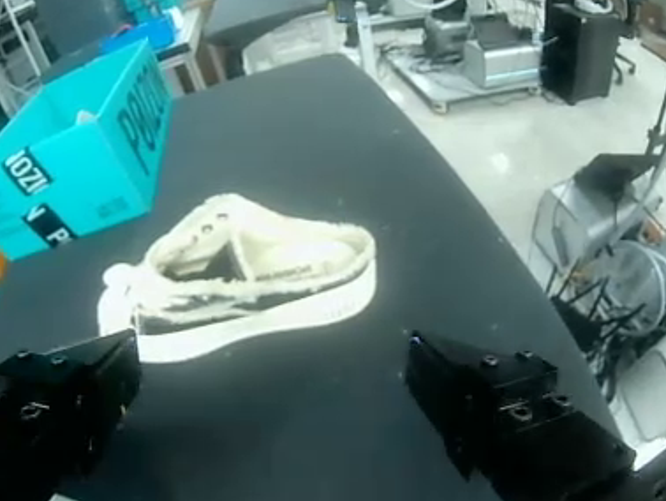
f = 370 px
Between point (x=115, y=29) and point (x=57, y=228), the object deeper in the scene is point (x=115, y=29).
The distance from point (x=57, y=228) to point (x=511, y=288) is 567 mm.
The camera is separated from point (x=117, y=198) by 424 mm.
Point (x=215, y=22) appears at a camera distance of 1232 mm.
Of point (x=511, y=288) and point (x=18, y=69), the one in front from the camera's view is point (x=511, y=288).
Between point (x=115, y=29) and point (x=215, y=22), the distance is 574 mm.
